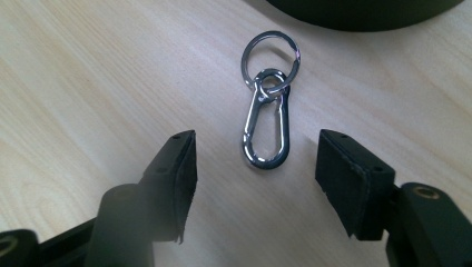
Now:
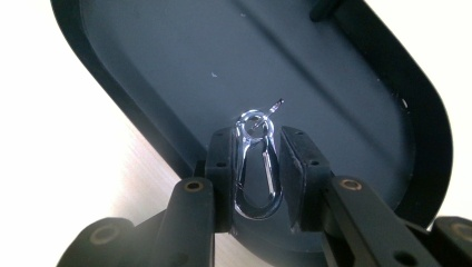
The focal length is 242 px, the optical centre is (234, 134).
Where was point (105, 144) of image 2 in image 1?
out of view
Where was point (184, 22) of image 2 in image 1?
out of view
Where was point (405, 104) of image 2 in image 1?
out of view
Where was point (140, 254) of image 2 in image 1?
on the gripper
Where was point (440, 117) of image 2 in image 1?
out of view
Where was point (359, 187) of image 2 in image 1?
on the gripper
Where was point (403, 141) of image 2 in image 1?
out of view
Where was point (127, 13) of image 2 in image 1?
out of view
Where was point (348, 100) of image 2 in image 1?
out of view
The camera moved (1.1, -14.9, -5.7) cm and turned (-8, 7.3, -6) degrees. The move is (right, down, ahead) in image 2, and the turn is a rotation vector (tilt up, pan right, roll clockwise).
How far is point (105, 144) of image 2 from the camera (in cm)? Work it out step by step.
In image 1: out of view, so can't triangulate
Depth by eye ≈ 17.4 cm
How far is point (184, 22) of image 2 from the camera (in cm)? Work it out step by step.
In image 1: out of view, so can't triangulate
Depth by eye ≈ 17.4 cm
